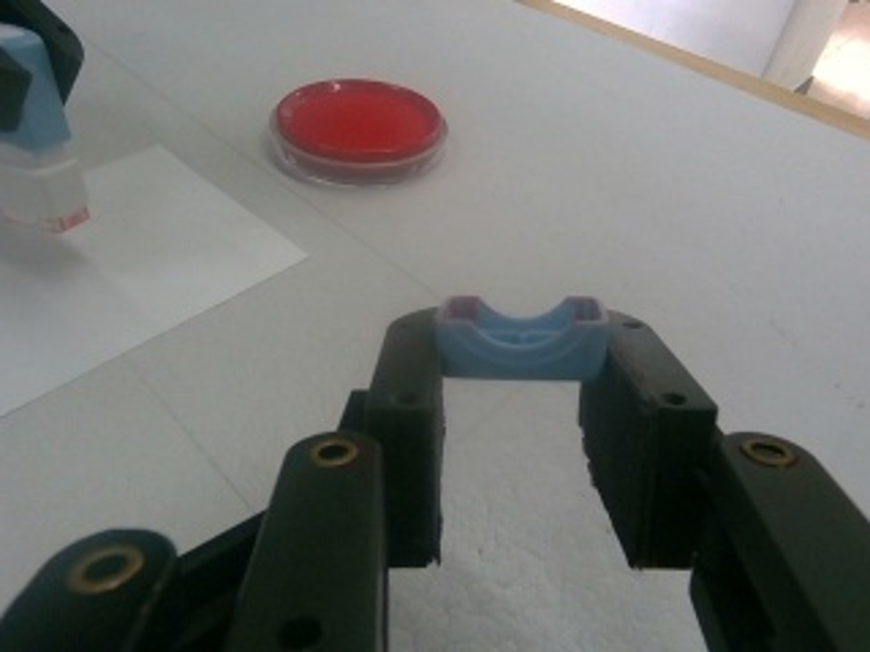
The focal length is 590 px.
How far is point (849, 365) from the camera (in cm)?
20.8
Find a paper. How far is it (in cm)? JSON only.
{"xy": [91, 273], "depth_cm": 19.9}
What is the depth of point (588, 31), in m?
0.43
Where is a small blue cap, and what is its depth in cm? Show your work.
Position in the image: (526, 343)
Edges: (436, 339), (607, 339)
Span in pixels = 607 - 436 = 171 px
Real span ≈ 2.3 cm
Depth = focal length · real span / span in pixels = 590 · 2.3 / 171 = 7.9 cm
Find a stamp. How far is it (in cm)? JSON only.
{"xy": [25, 129], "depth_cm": 16.4}
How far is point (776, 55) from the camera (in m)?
1.46
